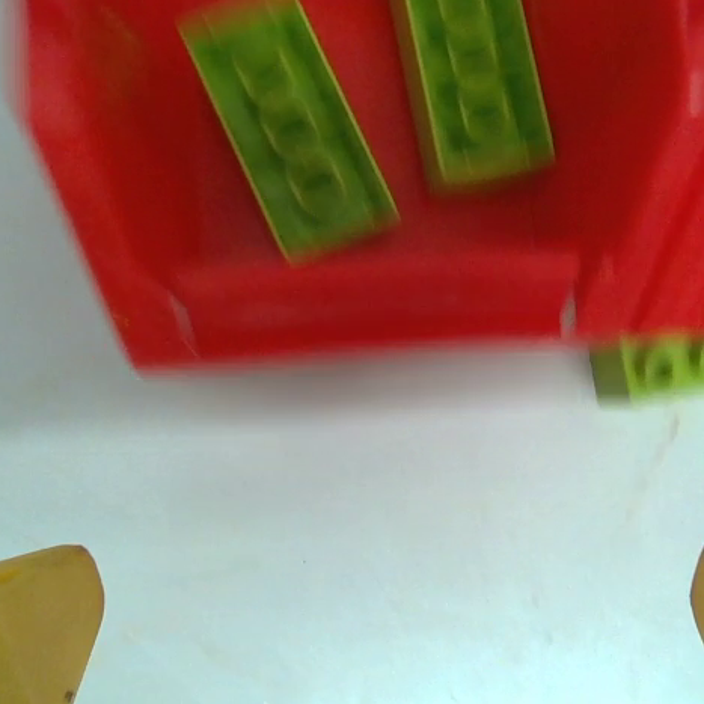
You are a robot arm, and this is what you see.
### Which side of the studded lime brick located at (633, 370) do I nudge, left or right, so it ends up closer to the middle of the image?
Right.

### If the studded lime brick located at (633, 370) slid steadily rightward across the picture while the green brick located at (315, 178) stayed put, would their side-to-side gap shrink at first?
No.

